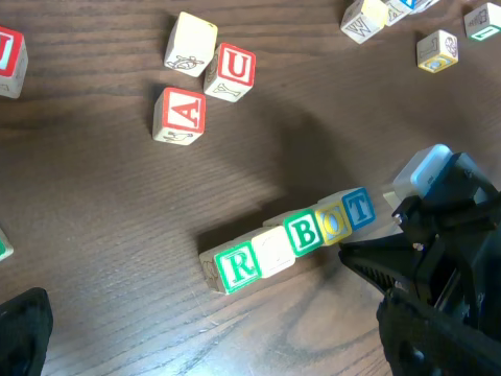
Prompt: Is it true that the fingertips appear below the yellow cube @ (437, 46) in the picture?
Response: yes

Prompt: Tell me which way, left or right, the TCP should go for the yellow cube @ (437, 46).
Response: right

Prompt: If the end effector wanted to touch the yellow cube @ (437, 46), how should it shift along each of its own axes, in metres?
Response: 0.247 m right, then 0.050 m up, then 0.329 m forward

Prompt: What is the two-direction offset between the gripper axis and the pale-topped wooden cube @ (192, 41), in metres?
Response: 0.014 m left, then 0.060 m up

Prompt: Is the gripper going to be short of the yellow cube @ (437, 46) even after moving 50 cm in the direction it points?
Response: no

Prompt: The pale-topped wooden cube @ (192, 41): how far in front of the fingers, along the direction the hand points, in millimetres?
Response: around 197 mm

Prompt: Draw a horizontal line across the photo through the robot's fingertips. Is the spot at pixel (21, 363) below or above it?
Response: below

